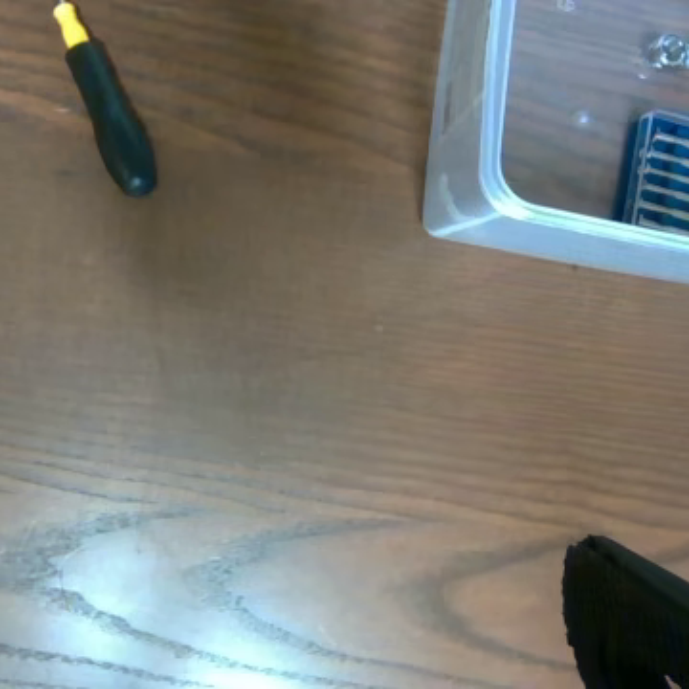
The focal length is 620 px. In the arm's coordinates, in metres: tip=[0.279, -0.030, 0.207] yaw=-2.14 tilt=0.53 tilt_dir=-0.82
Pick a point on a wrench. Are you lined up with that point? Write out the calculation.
Wrench: pixel (674, 54)
Where the gripper would land: (200, 439)
Offset right in the image: about 0.263 m
Offset up in the image: about 0.217 m
Image right, in the arm's axes = (cos(yaw), sin(yaw)) = (cos(-2.14), sin(-2.14)) = (-0.539, -0.842)
Image up, in the arm's axes = (-sin(yaw), cos(yaw)) = (0.842, -0.539)
Move = offset right * image right + offset up * image up = 0.263 * (-0.539, -0.842) + 0.217 * (0.842, -0.539) = (0.041, -0.338) m
Target = tip + move = (0.279, -0.030) + (0.041, -0.338) = (0.320, -0.368) m
Distance to move = sqrt(0.041^2 + (-0.338)^2) = 0.340 m
Lined up (within 0.02 m)? 0.340 >= 0.02, so no
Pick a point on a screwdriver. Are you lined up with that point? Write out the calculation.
Screwdriver: pixel (121, 136)
Where the gripper would land: (200, 439)
Offset right in the image: about -0.041 m
Offset up in the image: about 0.146 m
Image right, in the arm's axes = (cos(yaw), sin(yaw)) = (cos(-2.14), sin(-2.14)) = (-0.539, -0.842)
Image up, in the arm's axes = (-sin(yaw), cos(yaw)) = (0.842, -0.539)
Move = offset right * image right + offset up * image up = -0.041 * (-0.539, -0.842) + 0.146 * (0.842, -0.539) = (0.145, -0.044) m
Target = tip + move = (0.279, -0.030) + (0.145, -0.044) = (0.424, -0.074) m
Distance to move = sqrt(0.145^2 + (-0.044)^2) = 0.152 m
Lined up (within 0.02 m)? 0.152 >= 0.02, so no
